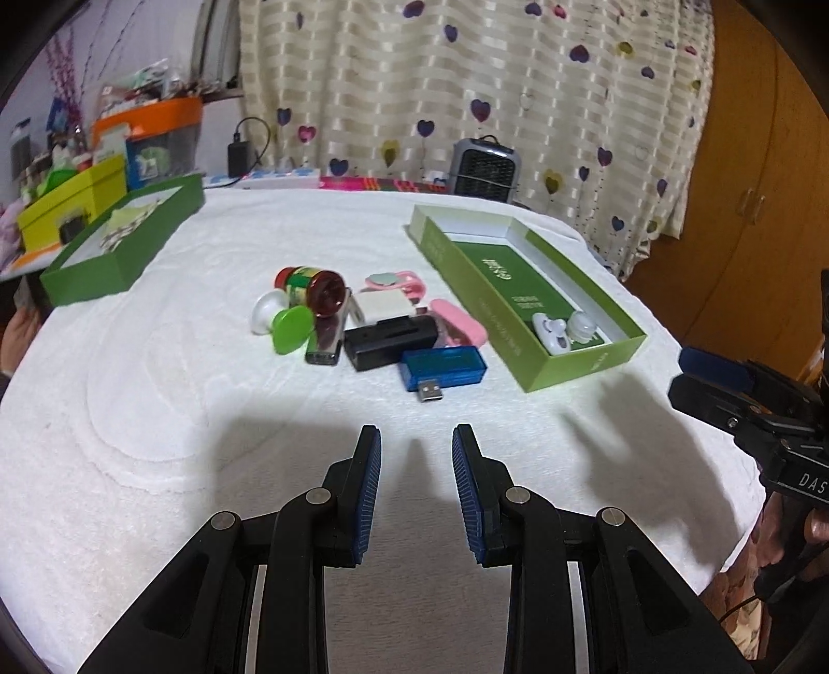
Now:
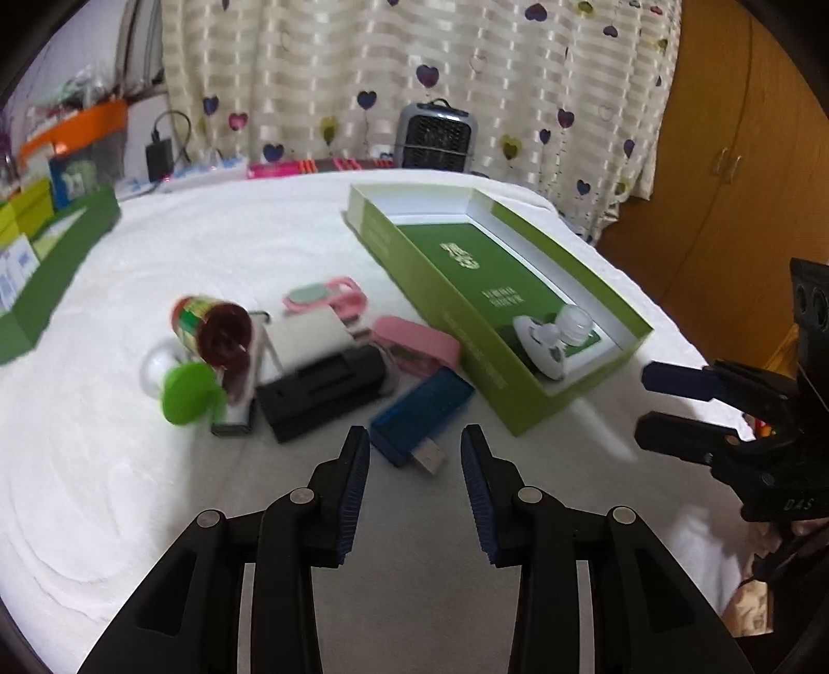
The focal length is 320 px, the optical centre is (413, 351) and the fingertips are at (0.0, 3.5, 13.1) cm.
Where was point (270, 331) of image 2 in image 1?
[356, 297]
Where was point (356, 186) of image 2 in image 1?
[419, 206]
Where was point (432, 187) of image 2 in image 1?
[479, 213]
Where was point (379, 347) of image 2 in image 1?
[434, 317]
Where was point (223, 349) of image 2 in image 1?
[328, 301]
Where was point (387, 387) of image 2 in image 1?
[437, 344]
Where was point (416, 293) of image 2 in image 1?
[462, 290]
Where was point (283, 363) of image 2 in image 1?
[366, 318]
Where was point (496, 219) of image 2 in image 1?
[529, 244]
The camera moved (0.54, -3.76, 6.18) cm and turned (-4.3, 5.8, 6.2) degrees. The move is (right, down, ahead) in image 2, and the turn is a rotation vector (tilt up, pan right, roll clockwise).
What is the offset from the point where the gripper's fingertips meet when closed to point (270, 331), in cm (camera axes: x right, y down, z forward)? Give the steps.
Match in image 1: (356, 297)
Lens distortion: small
Without the rotation = (356, 297) rotated by (4.3, -5.8, -6.2) degrees = (314, 279)
Shift in y = 279 - 331 = -52 px
Pixels from centre = 279 - 351 = -72 px
Depth = (focal length · move down - pixels from centre · move ahead) / shift = (320 · (-3.76) - (-72) · 6.18) / (-52) = (-1203.2 - (-444.96)) / (-52) = -758.24 / (-52) = 14.6 cm
Right of the camera ≈ -7.0 cm
Down from the camera ≈ -1.0 cm
From the fingertips = (right, down, depth) - fingertips = (-7.0, -1.0, 14.6) - (0.0, 3.5, 13.1) = (-7.0, -4.5, 1.5) cm
Would the fingertips close on that exact spot? no
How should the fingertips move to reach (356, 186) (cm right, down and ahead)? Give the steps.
Match in image 1: (419, 206)
Lens distortion: too large to triangulate
Depth by eye ≈ 25.2 cm
Right of the camera ≈ -5.0 cm
Down from the camera ≈ -14.6 cm
From the fingertips = (right, down, depth) - fingertips = (-5.0, -14.6, 25.2) - (0.0, 3.5, 13.1) = (-5.0, -18.1, 12.1) cm
Would the fingertips close on that exact spot? no
